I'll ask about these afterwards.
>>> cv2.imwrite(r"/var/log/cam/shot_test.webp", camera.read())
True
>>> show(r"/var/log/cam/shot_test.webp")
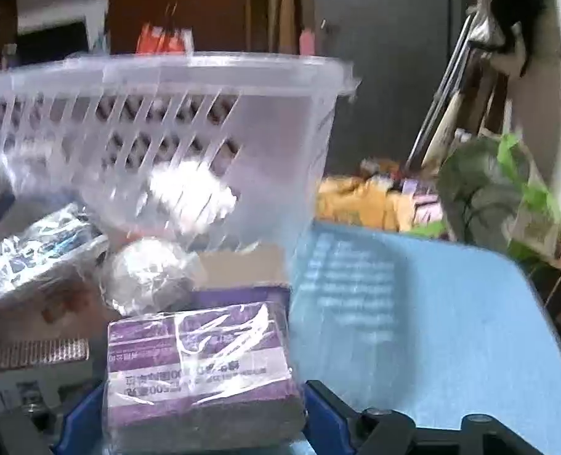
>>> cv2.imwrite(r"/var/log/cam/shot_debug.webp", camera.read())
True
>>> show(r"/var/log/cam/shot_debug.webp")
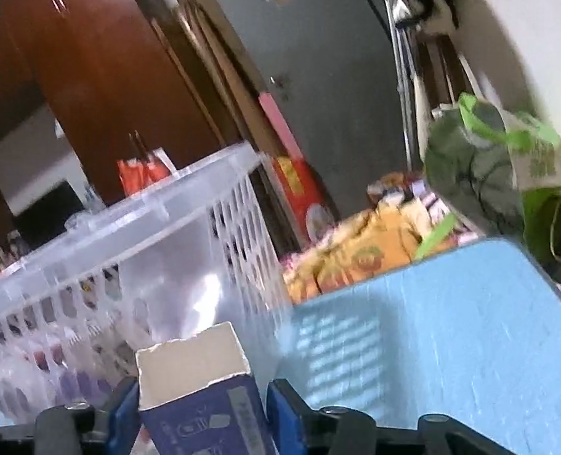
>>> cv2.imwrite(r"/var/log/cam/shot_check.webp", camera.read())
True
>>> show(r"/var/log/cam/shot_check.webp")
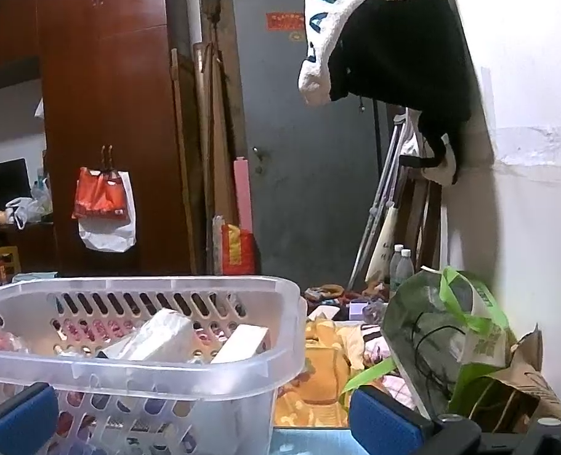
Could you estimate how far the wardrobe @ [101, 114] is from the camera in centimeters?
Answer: 233.5 cm, roughly.
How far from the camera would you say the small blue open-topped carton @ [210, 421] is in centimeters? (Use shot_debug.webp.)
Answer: 11.5 cm.
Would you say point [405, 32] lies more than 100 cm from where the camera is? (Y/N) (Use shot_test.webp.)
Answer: Y
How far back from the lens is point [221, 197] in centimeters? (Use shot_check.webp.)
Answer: Depth: 269.4 cm.
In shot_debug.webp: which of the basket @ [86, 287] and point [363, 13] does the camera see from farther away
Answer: It's point [363, 13].
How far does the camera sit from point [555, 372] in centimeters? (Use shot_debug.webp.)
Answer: About 16.9 cm.
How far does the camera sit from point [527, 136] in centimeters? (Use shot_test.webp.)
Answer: The depth is 120.8 cm.
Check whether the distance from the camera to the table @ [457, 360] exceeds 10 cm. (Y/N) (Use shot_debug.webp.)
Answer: Y
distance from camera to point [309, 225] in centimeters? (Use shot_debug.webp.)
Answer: Estimated at 260.1 cm.
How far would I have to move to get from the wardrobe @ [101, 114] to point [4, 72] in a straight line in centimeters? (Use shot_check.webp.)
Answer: Roughly 85.9 cm in a straight line.
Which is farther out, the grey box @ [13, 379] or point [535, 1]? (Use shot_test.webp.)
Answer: The more distant is point [535, 1].
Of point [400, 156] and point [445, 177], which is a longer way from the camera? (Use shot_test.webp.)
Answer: Point [400, 156] is more distant.
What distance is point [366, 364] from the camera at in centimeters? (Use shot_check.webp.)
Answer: It's about 99.5 cm away.
